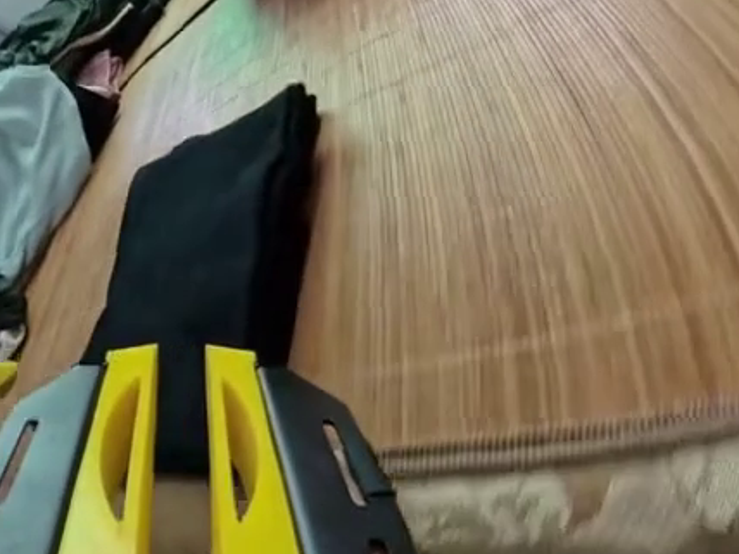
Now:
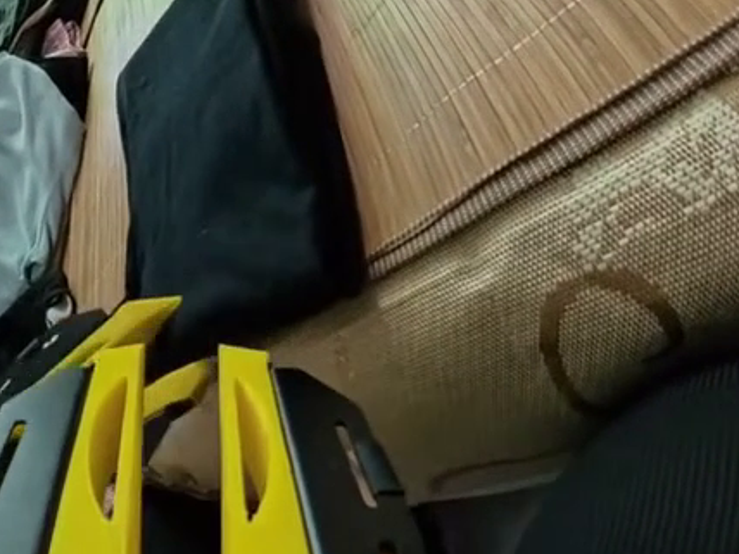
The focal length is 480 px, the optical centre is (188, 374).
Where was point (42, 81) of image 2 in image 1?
[69, 110]
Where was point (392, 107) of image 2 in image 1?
[338, 349]
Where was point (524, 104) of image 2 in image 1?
[426, 407]
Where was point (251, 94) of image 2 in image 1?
[236, 283]
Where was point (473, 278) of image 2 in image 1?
hidden
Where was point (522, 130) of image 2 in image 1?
[415, 427]
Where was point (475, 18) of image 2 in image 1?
[429, 312]
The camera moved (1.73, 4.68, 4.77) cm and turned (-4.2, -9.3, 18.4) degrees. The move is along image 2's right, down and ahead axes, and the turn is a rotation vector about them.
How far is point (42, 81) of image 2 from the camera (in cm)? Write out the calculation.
In image 1: (69, 110)
Lens distortion: too large to triangulate
Estimated depth ≈ 67.7 cm
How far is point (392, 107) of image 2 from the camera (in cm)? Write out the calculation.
In image 1: (338, 349)
Lens distortion: too large to triangulate
Estimated depth ≈ 15.8 cm
